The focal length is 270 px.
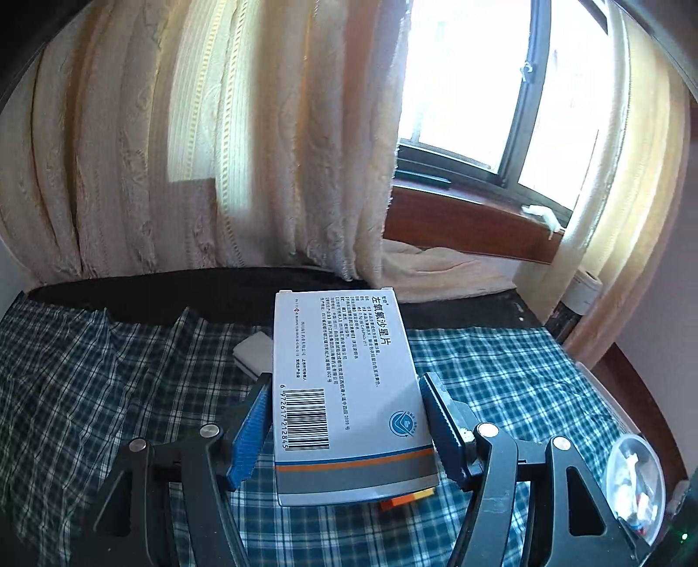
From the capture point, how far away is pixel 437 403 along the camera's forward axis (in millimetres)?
92

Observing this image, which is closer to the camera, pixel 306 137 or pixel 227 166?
pixel 306 137

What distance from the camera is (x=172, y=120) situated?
0.237 meters

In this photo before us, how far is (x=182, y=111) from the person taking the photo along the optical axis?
0.236 m

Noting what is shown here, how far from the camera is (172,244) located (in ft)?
1.173

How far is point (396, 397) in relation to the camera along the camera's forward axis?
101mm

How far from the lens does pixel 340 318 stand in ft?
0.391

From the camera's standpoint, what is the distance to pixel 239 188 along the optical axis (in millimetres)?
288

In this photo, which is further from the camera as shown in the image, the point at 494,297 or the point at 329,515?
the point at 494,297

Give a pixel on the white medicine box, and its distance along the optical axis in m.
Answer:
(344, 393), 0.100 m

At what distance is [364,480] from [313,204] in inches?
10.99

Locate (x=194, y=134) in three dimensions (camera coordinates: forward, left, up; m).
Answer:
(0.266, 0.213, 0.236)

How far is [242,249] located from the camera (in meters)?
0.382

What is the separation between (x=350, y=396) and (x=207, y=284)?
0.368 metres

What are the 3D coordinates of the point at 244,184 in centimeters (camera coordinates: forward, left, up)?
(28.4, 12.7, 14.8)

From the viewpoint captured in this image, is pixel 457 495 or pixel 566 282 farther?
pixel 566 282

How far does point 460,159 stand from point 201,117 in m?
0.562

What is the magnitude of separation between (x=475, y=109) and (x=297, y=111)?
1.677ft
